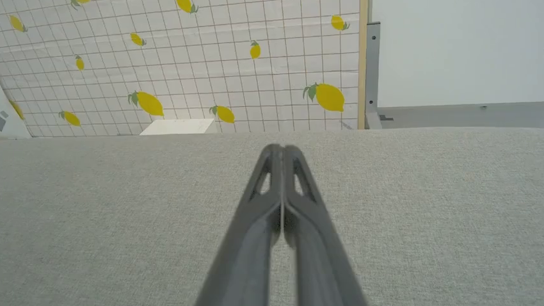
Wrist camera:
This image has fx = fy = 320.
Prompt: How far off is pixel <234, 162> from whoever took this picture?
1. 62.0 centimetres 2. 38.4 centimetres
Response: 2

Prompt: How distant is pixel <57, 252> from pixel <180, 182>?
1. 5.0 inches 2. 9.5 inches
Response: 1

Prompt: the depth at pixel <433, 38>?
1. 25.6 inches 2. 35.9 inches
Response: 2

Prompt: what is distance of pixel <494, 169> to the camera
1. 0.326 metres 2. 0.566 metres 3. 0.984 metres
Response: 1

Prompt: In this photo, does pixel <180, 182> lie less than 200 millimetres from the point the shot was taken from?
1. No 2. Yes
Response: 1

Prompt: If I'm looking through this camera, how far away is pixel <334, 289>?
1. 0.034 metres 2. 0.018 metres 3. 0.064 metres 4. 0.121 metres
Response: 3

